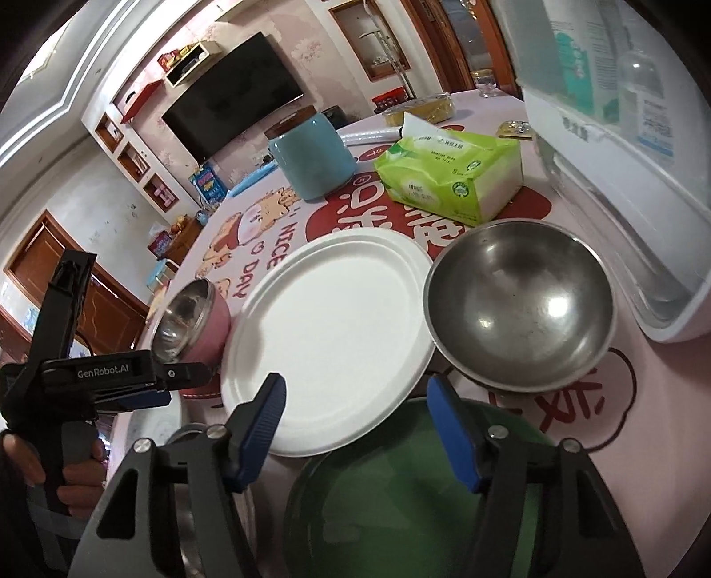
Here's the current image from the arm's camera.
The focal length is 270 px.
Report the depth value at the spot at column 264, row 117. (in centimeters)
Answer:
roughly 156.3 cm
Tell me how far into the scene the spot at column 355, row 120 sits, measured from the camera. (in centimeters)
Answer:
roughly 161.6 cm
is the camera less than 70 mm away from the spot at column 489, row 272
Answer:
no
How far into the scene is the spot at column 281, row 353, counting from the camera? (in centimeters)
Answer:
roughly 25.1 cm
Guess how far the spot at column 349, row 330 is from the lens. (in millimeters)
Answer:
roughly 230 mm
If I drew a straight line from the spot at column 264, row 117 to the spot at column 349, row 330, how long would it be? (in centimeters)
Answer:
roughly 205.4 cm
